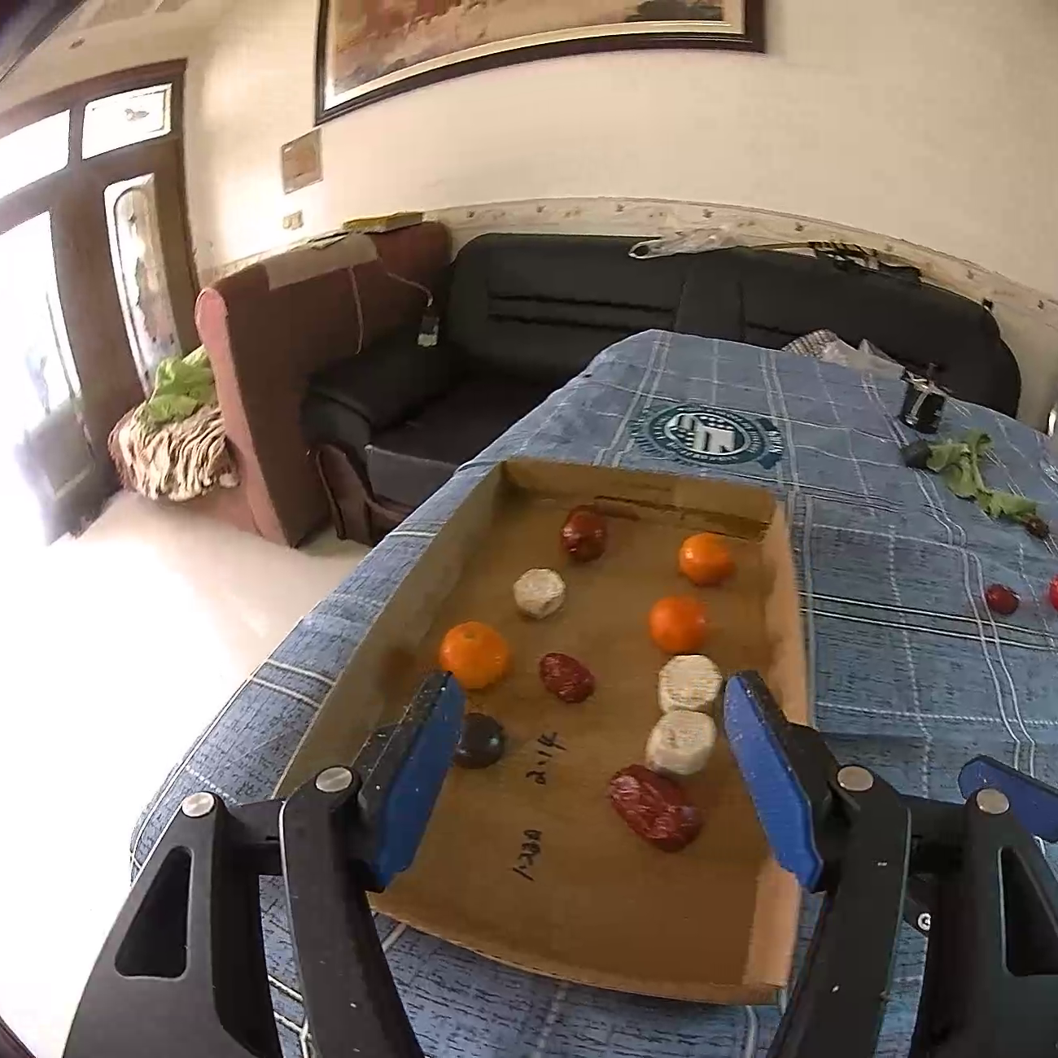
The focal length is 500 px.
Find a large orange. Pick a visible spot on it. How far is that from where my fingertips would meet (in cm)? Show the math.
Where the fingertips would meet: at (594, 677), depth: about 13.1 cm
Large orange: at (474, 652), depth: about 23.6 cm
Forward = object depth - fingertip depth = 23.6 - 13.1 = 10.5 cm
Right of the fingertips: about -5.9 cm
Down from the fingertips: about 1.7 cm
Distance = sqrt(forward^2 + right^2 + down^2) = sqrt(10.5^2 + (-5.9)^2 + 1.7^2) = 12.2 cm
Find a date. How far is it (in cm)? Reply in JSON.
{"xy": [654, 806], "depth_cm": 18.0}
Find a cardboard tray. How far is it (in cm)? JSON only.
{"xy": [605, 909], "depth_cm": 16.3}
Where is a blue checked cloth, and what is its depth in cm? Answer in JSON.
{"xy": [921, 681], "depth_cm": 25.3}
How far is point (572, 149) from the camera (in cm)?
131.6
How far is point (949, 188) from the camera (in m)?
0.951
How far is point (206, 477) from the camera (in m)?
1.296
